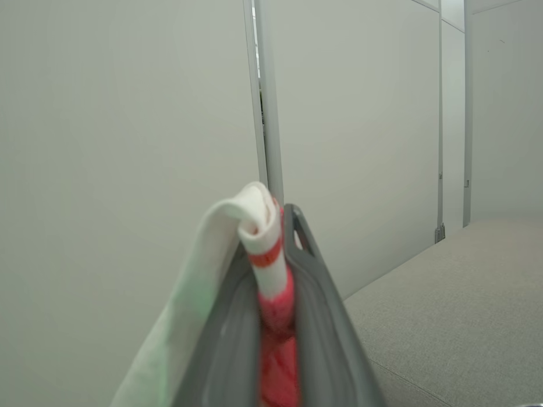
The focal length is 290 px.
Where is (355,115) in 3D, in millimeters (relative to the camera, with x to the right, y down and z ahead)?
(284, -298, 940)

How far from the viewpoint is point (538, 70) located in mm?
967

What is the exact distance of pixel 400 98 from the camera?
3.586 feet

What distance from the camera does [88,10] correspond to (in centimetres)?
47.1

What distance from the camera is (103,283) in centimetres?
54.8

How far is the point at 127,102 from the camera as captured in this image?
0.532 metres

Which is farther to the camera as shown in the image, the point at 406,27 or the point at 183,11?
the point at 406,27

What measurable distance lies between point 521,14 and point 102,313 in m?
1.623

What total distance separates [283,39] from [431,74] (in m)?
0.874

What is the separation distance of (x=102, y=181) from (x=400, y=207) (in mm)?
1111

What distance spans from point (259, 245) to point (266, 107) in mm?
709

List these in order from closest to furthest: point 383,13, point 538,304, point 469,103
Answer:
point 538,304 → point 383,13 → point 469,103

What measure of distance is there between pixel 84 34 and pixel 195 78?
0.669ft

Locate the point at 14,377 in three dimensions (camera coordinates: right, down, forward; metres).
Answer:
(-0.428, 0.290, 0.476)

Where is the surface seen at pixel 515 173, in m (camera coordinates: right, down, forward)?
(1.000, -0.122, 1.098)

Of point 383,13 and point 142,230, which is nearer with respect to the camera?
point 142,230

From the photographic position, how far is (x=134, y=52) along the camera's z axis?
1.723 feet

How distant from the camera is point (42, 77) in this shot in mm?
450

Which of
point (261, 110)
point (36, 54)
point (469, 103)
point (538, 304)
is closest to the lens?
point (36, 54)

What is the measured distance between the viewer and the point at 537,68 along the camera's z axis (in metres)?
0.968

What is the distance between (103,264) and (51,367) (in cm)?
19.6

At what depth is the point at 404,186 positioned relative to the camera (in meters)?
1.212

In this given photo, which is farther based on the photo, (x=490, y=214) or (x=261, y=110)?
(x=490, y=214)
